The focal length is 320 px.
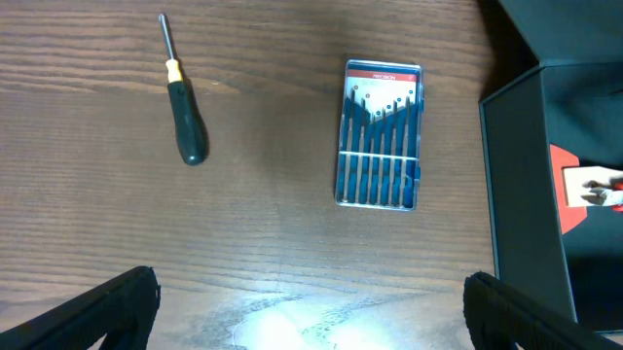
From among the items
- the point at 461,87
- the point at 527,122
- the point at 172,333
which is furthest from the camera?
the point at 461,87

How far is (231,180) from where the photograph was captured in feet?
0.941

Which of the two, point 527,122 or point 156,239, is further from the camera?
point 156,239

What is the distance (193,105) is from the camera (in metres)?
0.290

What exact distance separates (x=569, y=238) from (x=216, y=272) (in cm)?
31.8

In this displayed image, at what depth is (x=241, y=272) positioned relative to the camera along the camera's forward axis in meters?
0.279

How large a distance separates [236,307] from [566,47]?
328 millimetres

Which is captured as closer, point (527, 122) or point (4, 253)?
point (527, 122)

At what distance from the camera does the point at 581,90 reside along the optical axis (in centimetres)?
27.1

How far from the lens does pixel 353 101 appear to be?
0.950 ft

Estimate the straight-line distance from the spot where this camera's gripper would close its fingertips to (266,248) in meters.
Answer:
0.193

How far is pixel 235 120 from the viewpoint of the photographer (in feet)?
0.959

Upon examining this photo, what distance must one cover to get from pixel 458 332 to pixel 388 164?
0.522 feet

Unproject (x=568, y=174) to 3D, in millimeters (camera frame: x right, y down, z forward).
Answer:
(220, -1, 271)

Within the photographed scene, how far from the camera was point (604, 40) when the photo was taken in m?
0.226

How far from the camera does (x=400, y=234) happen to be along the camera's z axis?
0.930 ft

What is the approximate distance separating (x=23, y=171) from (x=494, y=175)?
1.391 ft

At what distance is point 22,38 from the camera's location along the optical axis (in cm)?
29.9

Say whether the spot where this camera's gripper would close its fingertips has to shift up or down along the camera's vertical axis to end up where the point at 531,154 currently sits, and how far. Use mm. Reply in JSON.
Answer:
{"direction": "up", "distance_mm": 49}

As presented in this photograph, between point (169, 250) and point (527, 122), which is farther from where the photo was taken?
point (169, 250)

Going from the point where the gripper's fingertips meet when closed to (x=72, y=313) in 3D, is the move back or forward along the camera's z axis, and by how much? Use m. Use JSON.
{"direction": "back", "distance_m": 0.031}

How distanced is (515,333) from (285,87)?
26.3cm

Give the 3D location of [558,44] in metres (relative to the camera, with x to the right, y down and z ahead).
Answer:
(0.175, -0.094, 0.224)

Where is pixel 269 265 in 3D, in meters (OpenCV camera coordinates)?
(-0.040, 0.080, 0.280)

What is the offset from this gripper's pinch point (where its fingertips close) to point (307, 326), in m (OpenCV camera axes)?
(-0.005, 0.098, 0.180)

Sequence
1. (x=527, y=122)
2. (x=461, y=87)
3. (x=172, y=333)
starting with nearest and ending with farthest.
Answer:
(x=527, y=122), (x=172, y=333), (x=461, y=87)

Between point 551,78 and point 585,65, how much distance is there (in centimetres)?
2.0
